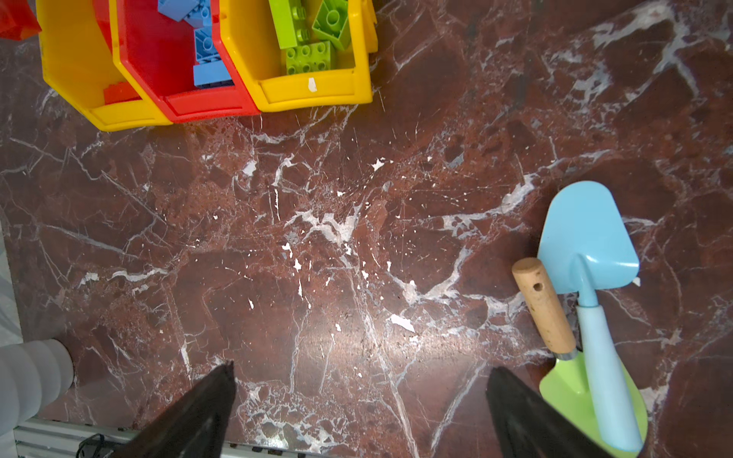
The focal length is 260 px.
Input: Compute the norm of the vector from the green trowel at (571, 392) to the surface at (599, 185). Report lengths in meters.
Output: The distance is about 0.170 meters.
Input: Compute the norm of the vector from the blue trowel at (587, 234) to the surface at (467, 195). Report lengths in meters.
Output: The distance is about 0.097 meters.
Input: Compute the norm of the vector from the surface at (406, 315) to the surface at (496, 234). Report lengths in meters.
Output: The distance is about 0.117 meters.
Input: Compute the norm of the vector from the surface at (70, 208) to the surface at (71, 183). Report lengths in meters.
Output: The distance is about 0.038 meters.
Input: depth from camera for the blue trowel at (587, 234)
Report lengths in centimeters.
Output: Approximately 21.2 centimeters.
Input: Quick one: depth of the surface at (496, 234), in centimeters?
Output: 24.3 centimeters or so.
